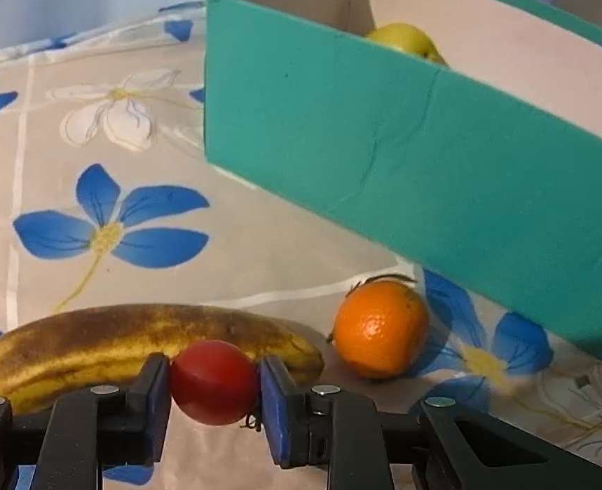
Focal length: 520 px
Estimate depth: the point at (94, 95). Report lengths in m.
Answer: 0.365 m, roughly.
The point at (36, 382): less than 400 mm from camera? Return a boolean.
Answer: True
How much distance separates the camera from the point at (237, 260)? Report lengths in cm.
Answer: Roughly 27.2 cm.
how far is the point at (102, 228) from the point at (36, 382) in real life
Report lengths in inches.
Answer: They're about 4.6 in apart.
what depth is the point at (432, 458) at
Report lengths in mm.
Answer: It's 86 mm away.
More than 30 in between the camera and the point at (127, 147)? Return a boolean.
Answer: False
